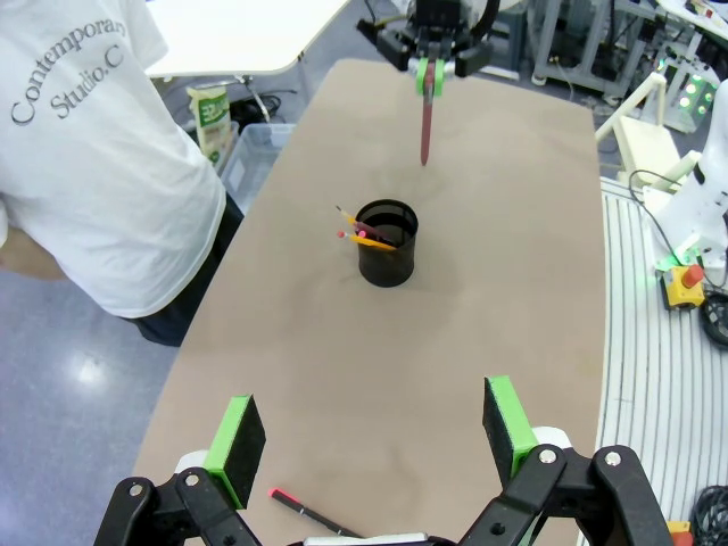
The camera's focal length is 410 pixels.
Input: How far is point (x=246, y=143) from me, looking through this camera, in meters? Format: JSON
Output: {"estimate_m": 1.922}
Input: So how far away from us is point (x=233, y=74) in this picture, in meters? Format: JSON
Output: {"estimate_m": 0.910}
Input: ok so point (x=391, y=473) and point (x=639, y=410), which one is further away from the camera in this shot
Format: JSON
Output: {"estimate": "point (x=639, y=410)"}
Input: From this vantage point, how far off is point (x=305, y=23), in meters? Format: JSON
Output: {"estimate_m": 1.004}
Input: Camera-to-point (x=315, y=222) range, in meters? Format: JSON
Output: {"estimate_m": 0.658}
